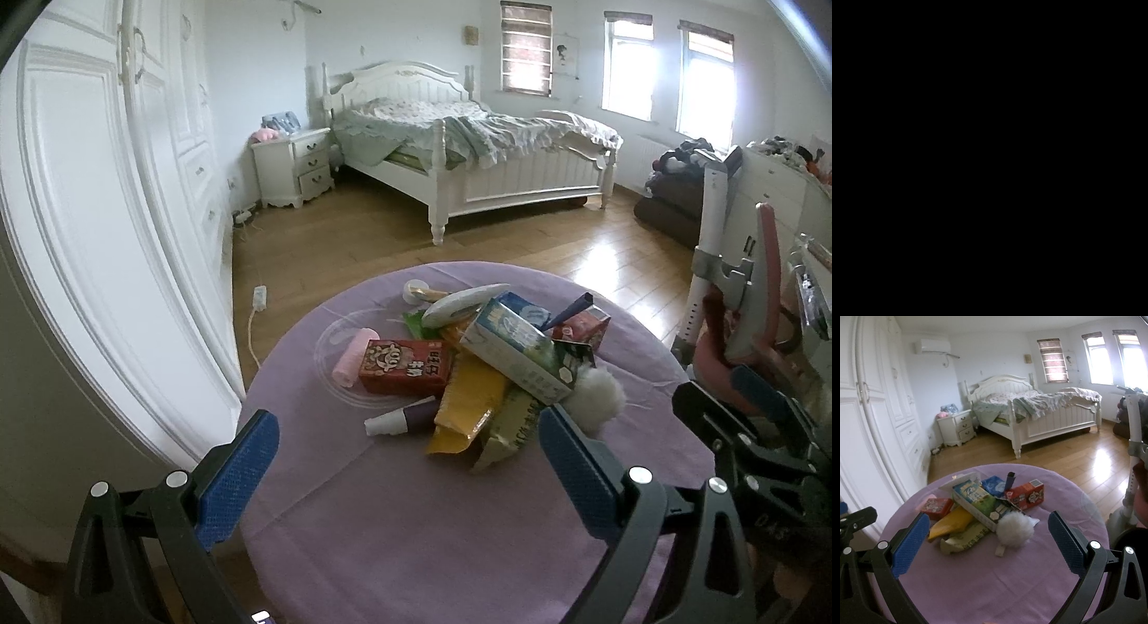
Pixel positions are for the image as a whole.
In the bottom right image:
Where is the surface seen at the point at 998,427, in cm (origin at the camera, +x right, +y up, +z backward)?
(6.4, 63.2, -209.1)

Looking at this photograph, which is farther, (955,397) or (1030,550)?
(955,397)

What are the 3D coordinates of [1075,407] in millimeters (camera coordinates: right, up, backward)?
(1211, 916, -1780)

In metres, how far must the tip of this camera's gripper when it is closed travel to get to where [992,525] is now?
0.146

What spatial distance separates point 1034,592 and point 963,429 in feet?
9.094

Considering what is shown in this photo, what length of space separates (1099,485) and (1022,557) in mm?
1283

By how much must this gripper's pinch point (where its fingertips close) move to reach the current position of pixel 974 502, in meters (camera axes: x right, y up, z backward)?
(-0.033, -0.024, -0.150)

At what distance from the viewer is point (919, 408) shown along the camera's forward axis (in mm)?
2256

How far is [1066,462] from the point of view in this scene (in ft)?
4.984

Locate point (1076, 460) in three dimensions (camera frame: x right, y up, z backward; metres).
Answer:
(0.954, 0.116, -1.515)

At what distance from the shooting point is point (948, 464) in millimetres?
2034

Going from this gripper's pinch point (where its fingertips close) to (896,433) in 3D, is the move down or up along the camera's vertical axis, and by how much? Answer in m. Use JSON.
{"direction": "up", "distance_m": 0.337}

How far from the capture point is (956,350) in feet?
8.143

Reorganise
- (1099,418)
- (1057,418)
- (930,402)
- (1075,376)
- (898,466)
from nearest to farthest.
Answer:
(898,466) < (1057,418) < (1099,418) < (930,402) < (1075,376)

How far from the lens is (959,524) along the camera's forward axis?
0.275 meters

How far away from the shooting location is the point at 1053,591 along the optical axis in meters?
0.149

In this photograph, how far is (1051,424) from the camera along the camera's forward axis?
175.7 cm

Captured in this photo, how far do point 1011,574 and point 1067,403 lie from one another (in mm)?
2104

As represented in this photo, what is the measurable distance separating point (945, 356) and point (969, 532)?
3.544 metres

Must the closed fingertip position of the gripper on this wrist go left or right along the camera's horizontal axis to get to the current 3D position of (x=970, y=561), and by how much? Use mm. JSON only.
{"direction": "left", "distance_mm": 35}

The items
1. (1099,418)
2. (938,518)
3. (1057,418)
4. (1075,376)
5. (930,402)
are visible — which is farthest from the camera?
(1075,376)

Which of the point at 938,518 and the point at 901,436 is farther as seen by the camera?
the point at 901,436

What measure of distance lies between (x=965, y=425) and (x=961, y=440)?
1.033 feet

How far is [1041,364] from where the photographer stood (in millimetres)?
3131

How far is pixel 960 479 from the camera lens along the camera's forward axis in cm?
32.9

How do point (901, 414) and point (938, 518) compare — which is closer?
point (938, 518)

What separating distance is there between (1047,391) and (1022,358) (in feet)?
3.799
